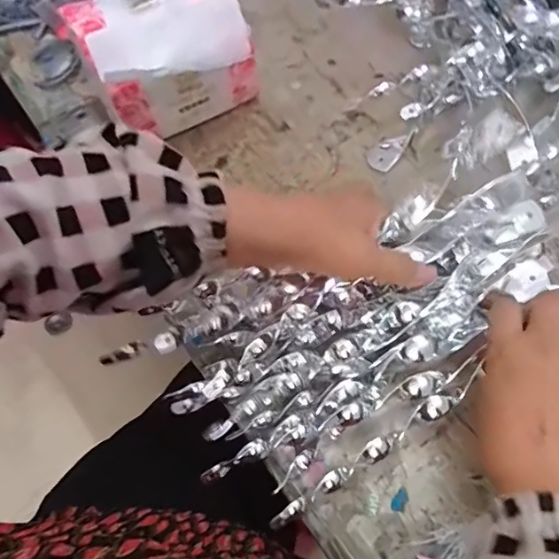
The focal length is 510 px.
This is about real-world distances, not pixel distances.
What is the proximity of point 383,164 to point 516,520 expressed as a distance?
0.335m

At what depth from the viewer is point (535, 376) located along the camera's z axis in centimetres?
27.0

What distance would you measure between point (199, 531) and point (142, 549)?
0.281 feet

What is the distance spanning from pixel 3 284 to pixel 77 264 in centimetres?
3.5

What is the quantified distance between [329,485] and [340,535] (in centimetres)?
3.9

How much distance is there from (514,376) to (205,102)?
0.377m

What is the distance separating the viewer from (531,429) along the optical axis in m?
0.256

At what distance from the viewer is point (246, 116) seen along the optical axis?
529mm

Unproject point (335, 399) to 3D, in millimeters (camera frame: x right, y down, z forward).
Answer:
(42, 89, 360)

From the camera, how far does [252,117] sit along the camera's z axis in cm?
52.8

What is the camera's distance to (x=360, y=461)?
1.104ft

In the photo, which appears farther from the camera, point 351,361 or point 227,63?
point 227,63

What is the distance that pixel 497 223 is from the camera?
1.166 feet

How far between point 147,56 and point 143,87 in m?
0.023

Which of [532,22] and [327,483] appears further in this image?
[532,22]

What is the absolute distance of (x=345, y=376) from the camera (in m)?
0.360

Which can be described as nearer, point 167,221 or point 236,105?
point 167,221

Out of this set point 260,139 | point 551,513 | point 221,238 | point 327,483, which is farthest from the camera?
point 260,139

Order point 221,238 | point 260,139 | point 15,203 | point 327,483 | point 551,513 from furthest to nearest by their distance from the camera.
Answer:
point 260,139 → point 327,483 → point 221,238 → point 15,203 → point 551,513

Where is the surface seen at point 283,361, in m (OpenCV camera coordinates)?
(0.004, 0.061, 0.365)

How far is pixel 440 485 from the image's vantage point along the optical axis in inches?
13.38

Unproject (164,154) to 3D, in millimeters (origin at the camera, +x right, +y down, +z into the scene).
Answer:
(-60, -65, 298)

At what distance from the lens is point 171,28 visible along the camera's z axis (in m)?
0.462
